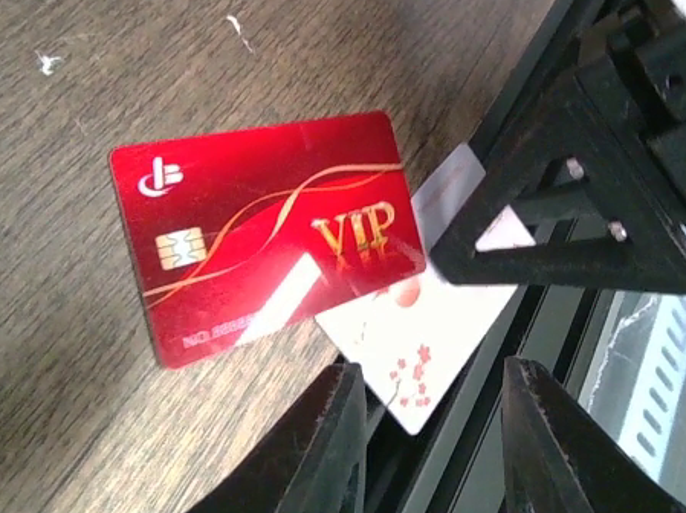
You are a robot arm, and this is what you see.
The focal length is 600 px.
Input: To carry the red card seen at 263,228 over to the white card seen at 413,335, should the arm head toward the right side of the frame?
Output: yes
Input: In a copy of this image mirrored left-to-right, is the white card seen at 413,335 to the right or left of the red card seen at 263,228?
Output: left
